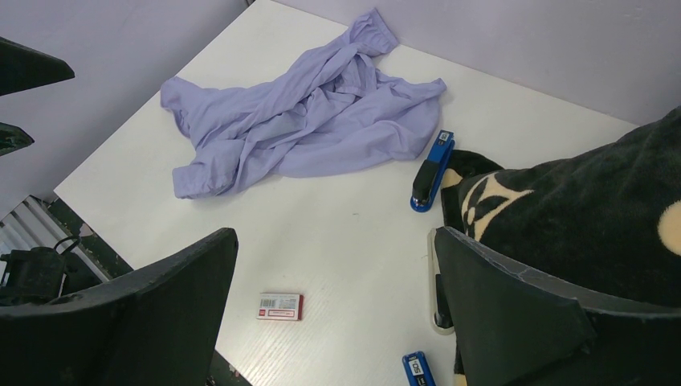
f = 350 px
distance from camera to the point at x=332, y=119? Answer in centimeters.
I'd say 66.0 centimeters.

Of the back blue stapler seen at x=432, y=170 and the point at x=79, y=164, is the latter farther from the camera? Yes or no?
yes

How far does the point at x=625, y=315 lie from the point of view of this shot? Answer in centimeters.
I'd say 5.2 centimeters.

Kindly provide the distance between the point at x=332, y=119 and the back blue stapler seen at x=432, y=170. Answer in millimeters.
I get 220 millimeters.

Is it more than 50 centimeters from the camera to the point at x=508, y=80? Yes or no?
yes

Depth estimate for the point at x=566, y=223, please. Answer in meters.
Depth: 0.353 meters.

